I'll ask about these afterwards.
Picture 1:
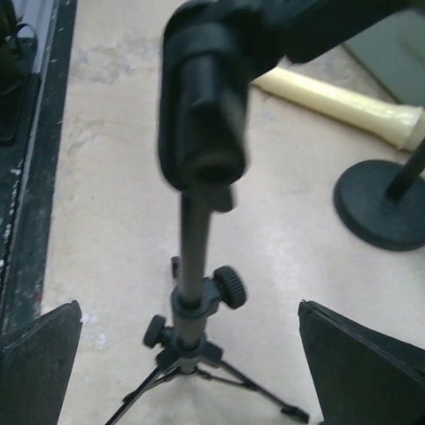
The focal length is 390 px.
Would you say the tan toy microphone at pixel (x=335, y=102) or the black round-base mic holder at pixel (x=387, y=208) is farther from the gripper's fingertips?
the tan toy microphone
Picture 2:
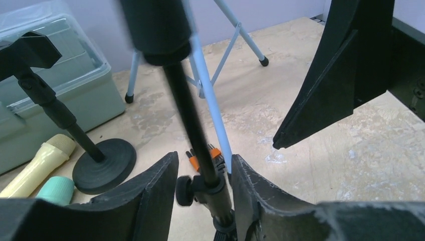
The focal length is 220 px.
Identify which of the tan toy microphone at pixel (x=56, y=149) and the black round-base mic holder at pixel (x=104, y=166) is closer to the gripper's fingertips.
the black round-base mic holder
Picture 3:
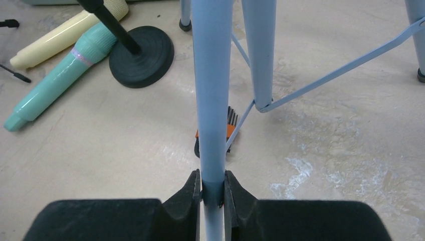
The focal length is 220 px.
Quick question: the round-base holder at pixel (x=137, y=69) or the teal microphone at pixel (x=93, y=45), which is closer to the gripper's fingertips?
the round-base holder
